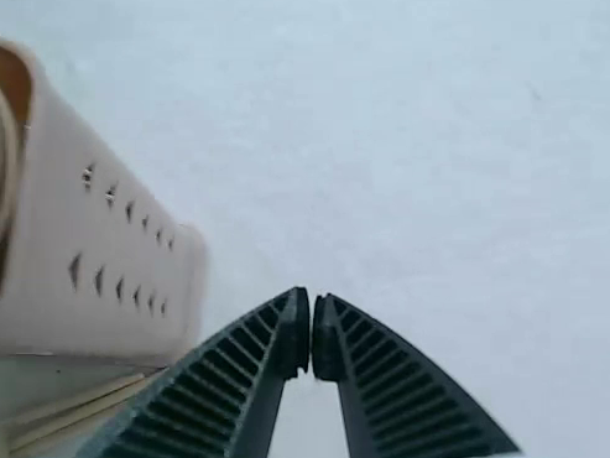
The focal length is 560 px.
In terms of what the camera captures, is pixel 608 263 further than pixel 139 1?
No

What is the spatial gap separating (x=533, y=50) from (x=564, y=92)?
3.0 centimetres

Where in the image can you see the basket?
(110, 251)

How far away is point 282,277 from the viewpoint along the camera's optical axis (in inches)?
11.25

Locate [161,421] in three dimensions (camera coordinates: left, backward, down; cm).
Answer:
(2.3, -9.2, 3.1)

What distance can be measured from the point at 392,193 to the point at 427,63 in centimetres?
7.9

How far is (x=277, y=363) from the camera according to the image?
121 mm

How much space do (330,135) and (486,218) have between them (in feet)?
0.307

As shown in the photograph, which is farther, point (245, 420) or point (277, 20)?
point (277, 20)

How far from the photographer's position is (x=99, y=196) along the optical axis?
0.168 meters

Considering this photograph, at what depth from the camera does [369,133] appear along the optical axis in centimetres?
30.4

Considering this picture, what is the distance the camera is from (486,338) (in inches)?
10.63

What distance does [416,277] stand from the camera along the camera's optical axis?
0.281m

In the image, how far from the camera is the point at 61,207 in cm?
14.3

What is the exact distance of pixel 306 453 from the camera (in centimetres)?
26.2

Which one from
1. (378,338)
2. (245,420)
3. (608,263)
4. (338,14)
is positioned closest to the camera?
(245,420)

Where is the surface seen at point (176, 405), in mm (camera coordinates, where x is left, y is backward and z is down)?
(22, -96, 30)

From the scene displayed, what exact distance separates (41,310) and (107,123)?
0.666 ft
